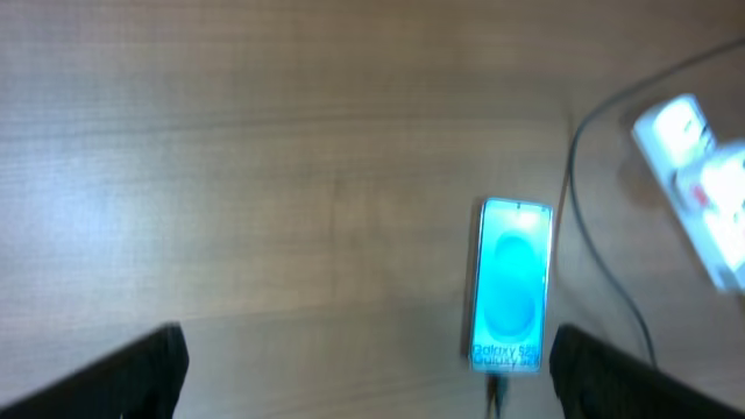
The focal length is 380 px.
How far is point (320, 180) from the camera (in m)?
0.31
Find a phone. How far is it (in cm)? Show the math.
Pixel: (510, 242)
Opposite edges: (499, 373), (514, 200)
Apparent size = sqrt((514 - 499)^2 + (373 - 200)^2) = 174 px
Real size: about 15.1 cm
Depth = focal length * real size / apparent size = 380 * 15.1 / 174 = 33.0 cm
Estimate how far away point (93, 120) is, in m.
0.27
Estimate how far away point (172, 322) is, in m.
0.28
